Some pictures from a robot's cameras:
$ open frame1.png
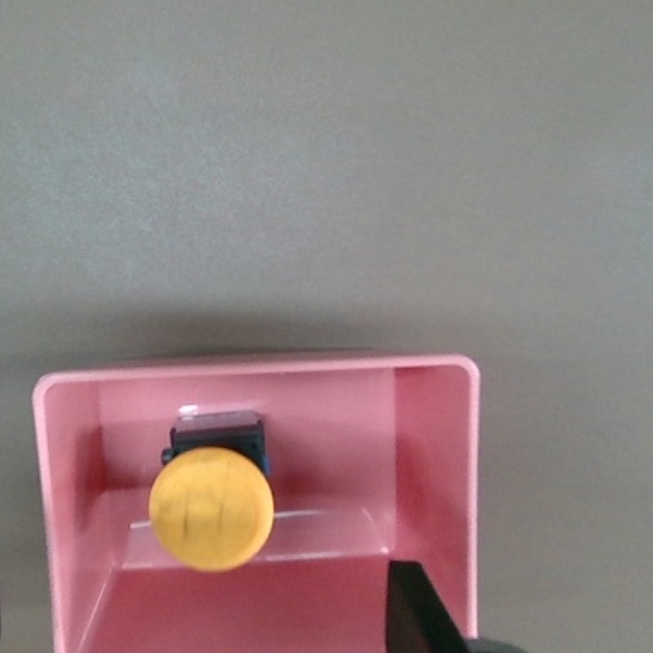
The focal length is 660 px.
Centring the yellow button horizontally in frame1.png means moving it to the right.
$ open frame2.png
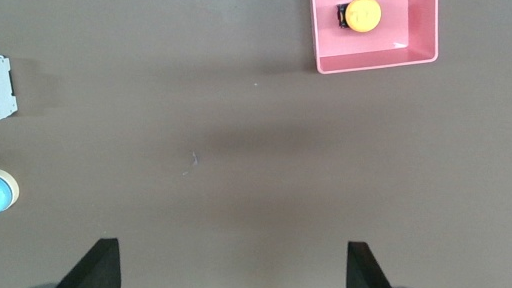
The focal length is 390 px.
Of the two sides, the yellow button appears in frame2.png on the right.
